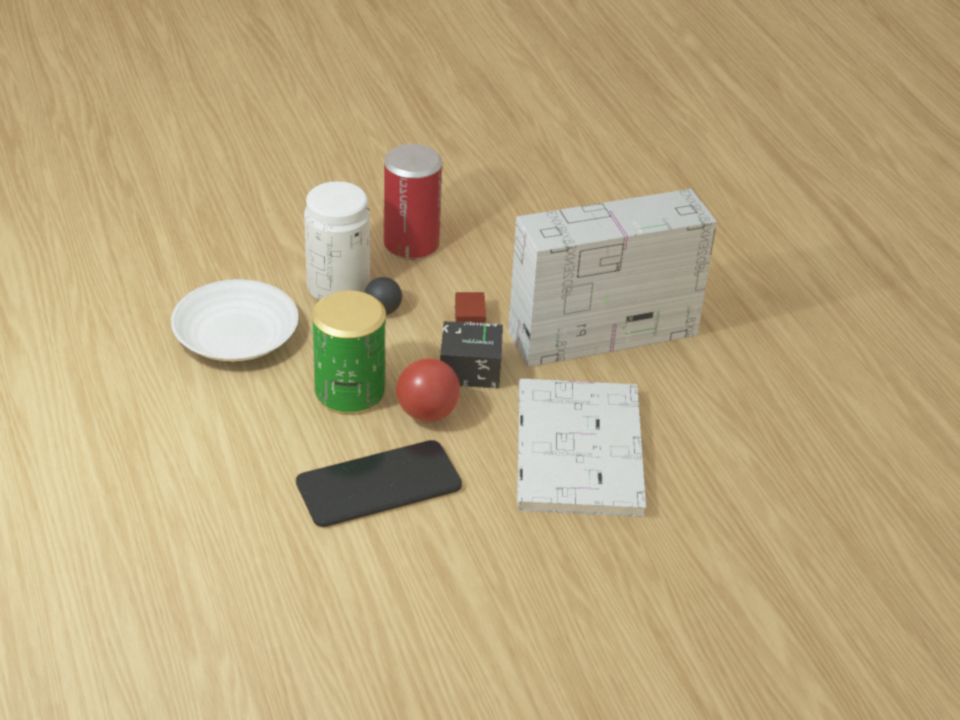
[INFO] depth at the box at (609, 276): 1.7 metres.
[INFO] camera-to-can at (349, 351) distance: 1.6 metres.
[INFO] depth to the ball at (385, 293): 1.8 metres.
